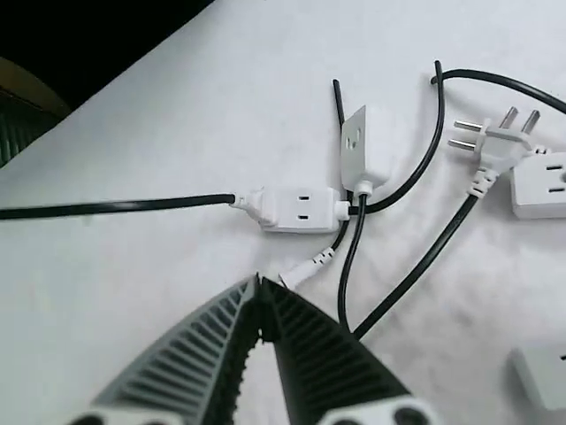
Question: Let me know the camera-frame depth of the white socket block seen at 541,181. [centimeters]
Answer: 19.4 cm

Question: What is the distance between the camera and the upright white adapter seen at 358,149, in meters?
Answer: 0.225 m

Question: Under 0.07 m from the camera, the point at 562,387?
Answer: no

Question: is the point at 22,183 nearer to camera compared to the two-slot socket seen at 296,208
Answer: no

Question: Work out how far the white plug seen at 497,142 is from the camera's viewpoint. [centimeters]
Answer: 19.8 cm

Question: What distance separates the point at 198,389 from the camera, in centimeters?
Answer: 8.6 cm

